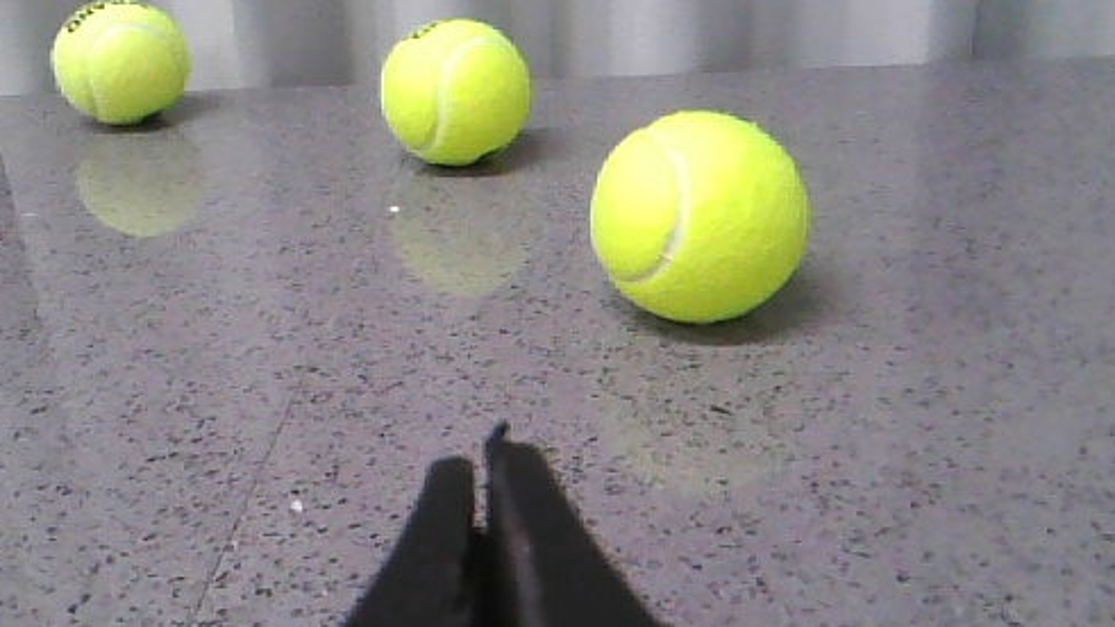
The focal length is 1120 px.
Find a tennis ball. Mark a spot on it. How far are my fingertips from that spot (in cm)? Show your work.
Where the fingertips would meet: at (496, 535), depth ≈ 11.7 cm
Tennis ball: at (698, 203), depth ≈ 32.0 cm
Ahead = object depth - fingertip depth = 32.0 - 11.7 = 20.3 cm
Right of the fingertips ≈ 6.3 cm
Down from the fingertips ≈ -3.9 cm
Distance = √(ahead² + right² + down²) = √(20.3² + 6.3² + (-3.9)²) = 21.6 cm
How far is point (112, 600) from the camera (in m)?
0.25
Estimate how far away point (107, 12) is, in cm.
56.6
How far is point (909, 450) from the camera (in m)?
0.28
